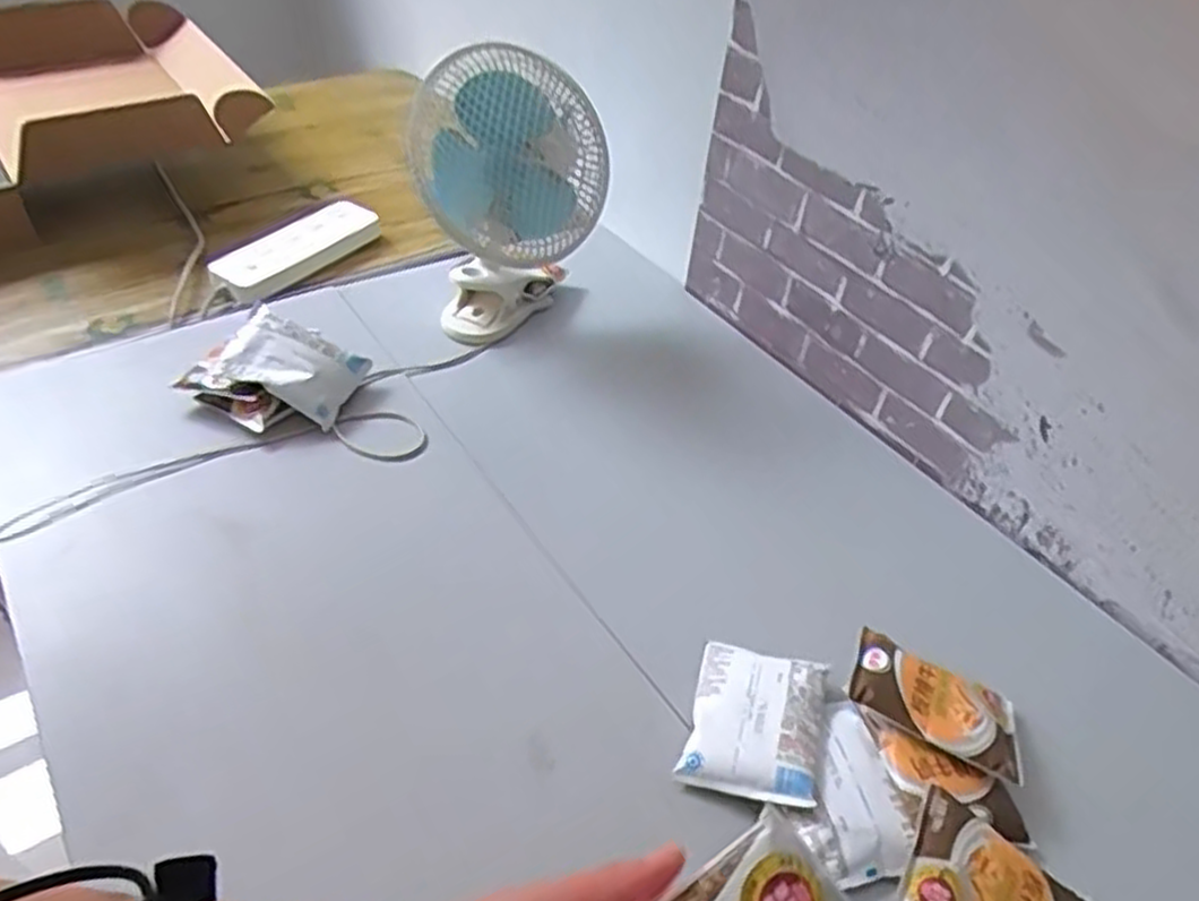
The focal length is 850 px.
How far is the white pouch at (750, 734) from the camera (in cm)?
62.8
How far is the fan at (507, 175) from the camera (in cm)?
91.1
